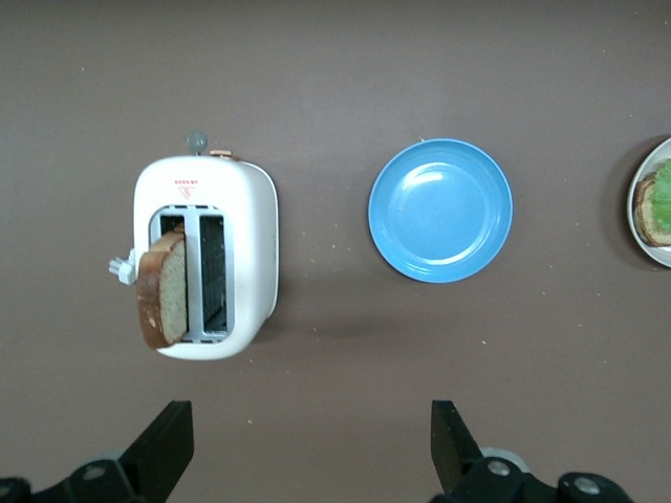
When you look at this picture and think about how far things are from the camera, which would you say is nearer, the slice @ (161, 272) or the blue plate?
slice

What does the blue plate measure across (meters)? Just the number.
0.196

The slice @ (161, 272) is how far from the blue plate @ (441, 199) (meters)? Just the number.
0.380

